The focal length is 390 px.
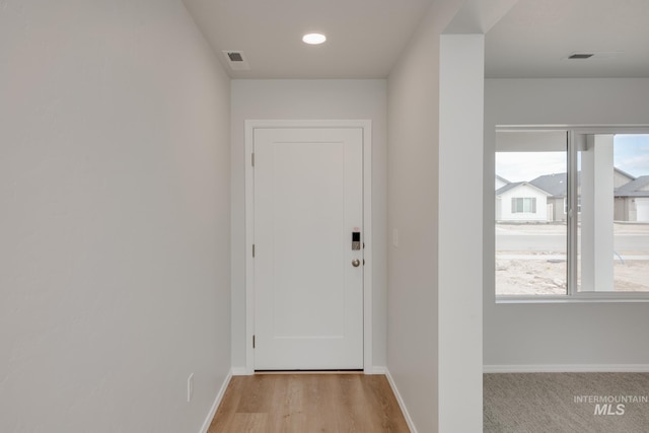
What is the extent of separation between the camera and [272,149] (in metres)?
3.26

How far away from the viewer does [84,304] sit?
3.69 feet

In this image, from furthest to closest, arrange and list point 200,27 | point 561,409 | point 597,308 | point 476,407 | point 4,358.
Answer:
point 597,308
point 561,409
point 200,27
point 476,407
point 4,358

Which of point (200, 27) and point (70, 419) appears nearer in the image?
point (70, 419)

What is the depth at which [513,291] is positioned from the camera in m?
3.39

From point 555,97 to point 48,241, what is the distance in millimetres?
3636

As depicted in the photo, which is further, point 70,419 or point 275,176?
point 275,176

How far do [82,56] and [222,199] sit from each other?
186cm

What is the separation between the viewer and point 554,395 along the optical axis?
9.51 ft

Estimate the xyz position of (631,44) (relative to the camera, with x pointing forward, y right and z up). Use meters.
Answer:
(2.59, 2.02, 1.13)

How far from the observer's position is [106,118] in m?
1.25

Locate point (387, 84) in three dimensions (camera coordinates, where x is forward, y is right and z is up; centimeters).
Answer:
(321, 52, 108)

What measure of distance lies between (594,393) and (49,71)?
12.2 feet

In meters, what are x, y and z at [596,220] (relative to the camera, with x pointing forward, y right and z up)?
(3.36, 2.32, -0.03)

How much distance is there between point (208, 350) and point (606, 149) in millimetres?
3570

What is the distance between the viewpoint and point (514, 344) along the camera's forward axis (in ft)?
10.9

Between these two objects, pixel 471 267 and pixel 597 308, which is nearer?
pixel 471 267

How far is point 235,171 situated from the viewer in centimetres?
324

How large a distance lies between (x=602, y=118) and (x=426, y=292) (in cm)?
246

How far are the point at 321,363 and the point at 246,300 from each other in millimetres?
815

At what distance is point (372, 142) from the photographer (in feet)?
10.7

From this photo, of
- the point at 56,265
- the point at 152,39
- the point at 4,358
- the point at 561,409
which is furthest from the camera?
the point at 561,409

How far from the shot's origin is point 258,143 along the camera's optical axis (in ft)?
10.7
